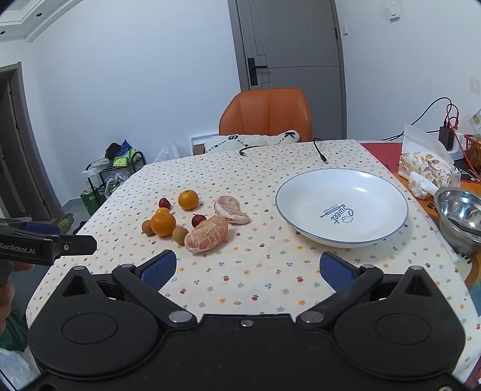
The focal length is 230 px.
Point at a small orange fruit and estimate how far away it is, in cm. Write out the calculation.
Pixel: (188, 200)
Endpoints: (177, 200), (198, 200)
Size in pixels = 198 - 177 = 21 px
Physical size ~ 4.1 cm
Depth = focal length * physical size / size in pixels = 230 * 4.1 / 21 = 44.9 cm
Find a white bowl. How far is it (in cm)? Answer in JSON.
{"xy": [341, 208], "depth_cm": 34.8}
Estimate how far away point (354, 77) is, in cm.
140.9
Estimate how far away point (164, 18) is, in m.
1.35
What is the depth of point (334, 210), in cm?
34.7
